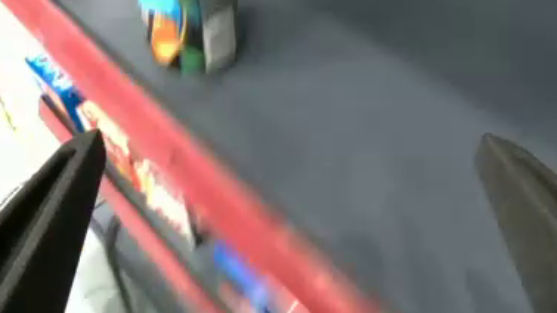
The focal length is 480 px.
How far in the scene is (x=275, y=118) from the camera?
32.4 cm

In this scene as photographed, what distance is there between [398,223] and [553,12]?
243mm

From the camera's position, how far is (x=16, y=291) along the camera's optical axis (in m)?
0.075

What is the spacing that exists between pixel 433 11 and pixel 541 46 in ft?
0.274

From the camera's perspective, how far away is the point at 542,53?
36.1cm

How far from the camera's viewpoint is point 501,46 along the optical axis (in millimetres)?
366

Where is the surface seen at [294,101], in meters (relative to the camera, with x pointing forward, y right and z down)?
(0.333, 0.010, -0.038)

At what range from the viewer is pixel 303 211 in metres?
0.279

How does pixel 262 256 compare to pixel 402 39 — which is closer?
pixel 262 256

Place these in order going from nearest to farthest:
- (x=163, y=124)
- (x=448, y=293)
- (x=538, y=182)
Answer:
(x=538, y=182) → (x=448, y=293) → (x=163, y=124)

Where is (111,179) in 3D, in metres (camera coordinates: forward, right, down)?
(0.841, -0.297, 0.041)

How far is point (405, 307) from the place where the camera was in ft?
0.798

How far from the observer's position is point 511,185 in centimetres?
10.8

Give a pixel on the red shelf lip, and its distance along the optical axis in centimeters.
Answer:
(231, 236), 30.6 centimeters

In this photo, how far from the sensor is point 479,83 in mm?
342

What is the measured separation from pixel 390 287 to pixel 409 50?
19.0cm

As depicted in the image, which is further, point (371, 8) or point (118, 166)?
point (118, 166)
